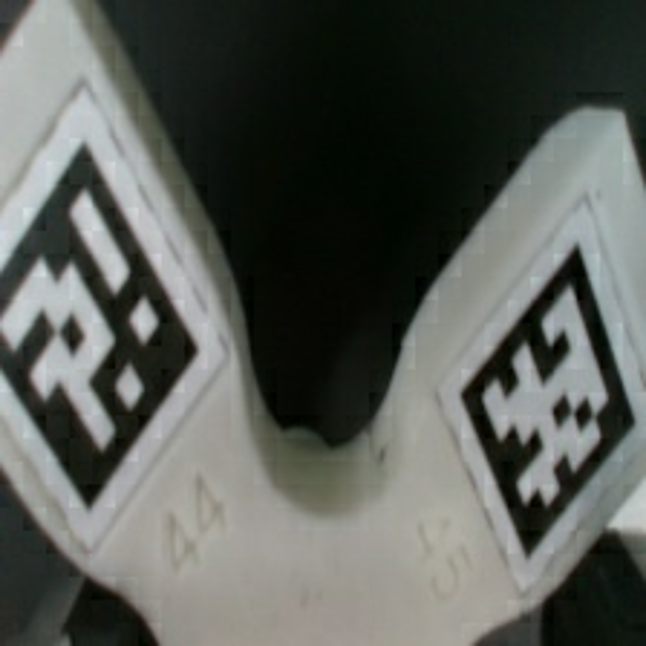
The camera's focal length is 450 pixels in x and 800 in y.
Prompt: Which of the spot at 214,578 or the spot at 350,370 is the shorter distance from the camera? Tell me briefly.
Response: Looks like the spot at 214,578.

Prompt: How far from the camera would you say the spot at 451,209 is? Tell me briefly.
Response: 10.0 centimetres from the camera.

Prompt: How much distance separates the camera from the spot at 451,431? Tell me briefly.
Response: 6.2 centimetres.

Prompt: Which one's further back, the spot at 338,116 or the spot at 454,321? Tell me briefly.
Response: The spot at 338,116 is further.

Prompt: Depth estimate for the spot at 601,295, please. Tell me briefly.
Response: I'd say 6.1 centimetres.

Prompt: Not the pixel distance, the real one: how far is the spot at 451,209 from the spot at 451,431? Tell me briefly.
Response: About 4.5 centimetres apart.

